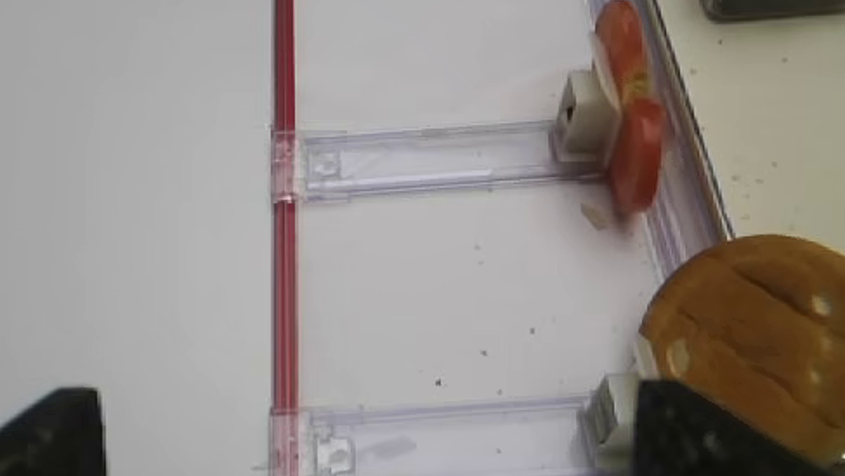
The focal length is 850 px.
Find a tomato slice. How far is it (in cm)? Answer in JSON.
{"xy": [635, 157], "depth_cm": 33.7}
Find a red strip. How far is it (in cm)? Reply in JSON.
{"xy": [285, 311], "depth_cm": 36.3}
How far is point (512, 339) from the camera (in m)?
0.351
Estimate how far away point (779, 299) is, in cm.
29.3
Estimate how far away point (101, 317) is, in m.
0.366
